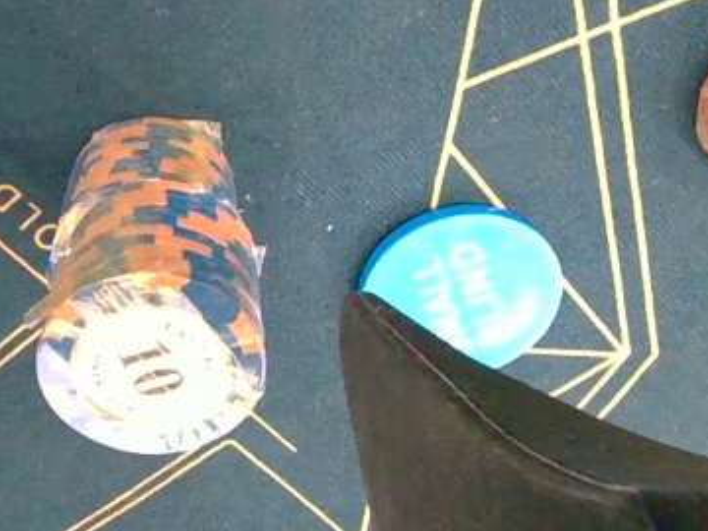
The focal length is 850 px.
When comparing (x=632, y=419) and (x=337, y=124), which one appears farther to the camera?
(x=632, y=419)

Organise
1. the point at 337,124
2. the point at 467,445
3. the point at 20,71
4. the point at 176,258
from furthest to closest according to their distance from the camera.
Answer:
the point at 337,124, the point at 20,71, the point at 176,258, the point at 467,445

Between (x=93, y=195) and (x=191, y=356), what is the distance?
4.2cm

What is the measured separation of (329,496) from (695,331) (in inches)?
4.37

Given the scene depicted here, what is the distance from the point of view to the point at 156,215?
0.490 ft

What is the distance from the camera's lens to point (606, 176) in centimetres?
21.7

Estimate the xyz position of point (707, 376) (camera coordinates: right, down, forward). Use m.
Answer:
(0.093, 0.029, 0.258)

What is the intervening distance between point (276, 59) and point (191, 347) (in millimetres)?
76

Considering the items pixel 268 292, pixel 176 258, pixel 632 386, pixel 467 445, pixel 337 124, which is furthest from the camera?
pixel 632 386

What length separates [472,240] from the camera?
215 millimetres

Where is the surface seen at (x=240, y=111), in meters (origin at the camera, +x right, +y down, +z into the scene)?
(-0.026, -0.035, 0.191)

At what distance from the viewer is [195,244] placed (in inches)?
5.75

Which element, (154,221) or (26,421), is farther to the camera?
(26,421)

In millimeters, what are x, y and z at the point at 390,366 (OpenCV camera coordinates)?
(4, 14, 123)

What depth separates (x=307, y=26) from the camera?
183mm

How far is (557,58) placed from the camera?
19.8 centimetres

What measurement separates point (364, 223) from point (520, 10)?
0.198 feet

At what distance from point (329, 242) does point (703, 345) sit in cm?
10.7

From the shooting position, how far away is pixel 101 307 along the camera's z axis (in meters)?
0.134

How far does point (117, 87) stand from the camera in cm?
18.3

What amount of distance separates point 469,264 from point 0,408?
0.435 ft

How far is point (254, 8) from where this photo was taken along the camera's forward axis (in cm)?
17.9

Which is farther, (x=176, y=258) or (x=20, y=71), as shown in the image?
(x=20, y=71)
